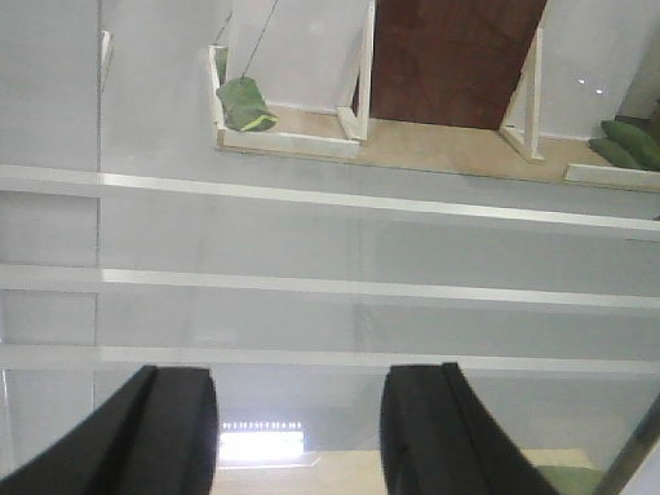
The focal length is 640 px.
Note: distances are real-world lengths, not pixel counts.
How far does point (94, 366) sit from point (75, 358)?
14 millimetres

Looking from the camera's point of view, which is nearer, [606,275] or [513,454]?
[513,454]

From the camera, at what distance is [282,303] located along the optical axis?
1.385ft

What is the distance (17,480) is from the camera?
80mm

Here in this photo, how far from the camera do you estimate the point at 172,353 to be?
43.3cm

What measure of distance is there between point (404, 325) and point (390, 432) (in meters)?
0.356

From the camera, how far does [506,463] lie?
0.090 m

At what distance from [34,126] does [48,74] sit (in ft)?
0.092

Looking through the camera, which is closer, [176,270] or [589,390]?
[176,270]

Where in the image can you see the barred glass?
(335, 308)

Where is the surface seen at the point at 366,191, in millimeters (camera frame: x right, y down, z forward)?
(23, -36, 416)

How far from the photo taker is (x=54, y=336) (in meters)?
0.393

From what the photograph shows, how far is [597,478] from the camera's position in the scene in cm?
62.9

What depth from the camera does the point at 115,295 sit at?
15.43 inches

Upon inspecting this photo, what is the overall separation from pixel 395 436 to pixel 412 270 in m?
0.331

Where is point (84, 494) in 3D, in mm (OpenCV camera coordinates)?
(-29, 29, 76)

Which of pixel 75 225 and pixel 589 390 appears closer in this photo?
pixel 75 225

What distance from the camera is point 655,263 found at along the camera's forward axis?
47.1 centimetres
